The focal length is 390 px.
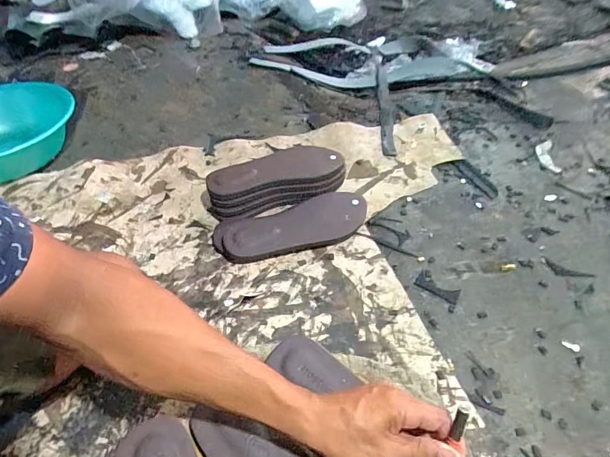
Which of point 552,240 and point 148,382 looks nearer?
point 148,382

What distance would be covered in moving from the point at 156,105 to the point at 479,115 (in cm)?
77.8

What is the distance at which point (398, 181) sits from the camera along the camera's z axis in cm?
77.2

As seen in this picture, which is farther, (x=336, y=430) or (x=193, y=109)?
(x=193, y=109)

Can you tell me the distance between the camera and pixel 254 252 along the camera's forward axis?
2.051 feet

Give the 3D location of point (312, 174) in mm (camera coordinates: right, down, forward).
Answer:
(12, -96, 696)

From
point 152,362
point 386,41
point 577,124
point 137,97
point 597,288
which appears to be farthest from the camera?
point 386,41

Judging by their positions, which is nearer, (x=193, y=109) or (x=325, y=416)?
(x=325, y=416)

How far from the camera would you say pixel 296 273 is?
0.625 meters

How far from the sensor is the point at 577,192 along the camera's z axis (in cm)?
76.0

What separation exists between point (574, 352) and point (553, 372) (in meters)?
0.049

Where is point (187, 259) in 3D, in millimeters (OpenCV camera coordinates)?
(-196, 51, 640)

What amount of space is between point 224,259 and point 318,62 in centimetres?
77.3

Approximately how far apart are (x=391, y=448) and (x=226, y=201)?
0.464 metres

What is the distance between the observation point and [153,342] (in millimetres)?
312

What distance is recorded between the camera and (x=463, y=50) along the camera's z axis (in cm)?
104.7

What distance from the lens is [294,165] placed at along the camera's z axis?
2.337ft

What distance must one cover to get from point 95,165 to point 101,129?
13.4cm

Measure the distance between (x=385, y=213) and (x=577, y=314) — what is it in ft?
1.057

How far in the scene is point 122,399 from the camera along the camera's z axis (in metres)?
0.483

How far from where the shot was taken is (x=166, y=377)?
0.317 m

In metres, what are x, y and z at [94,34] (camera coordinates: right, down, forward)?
(-0.686, -0.632, 1.239)

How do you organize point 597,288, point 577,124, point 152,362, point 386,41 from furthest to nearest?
point 386,41 → point 577,124 → point 597,288 → point 152,362
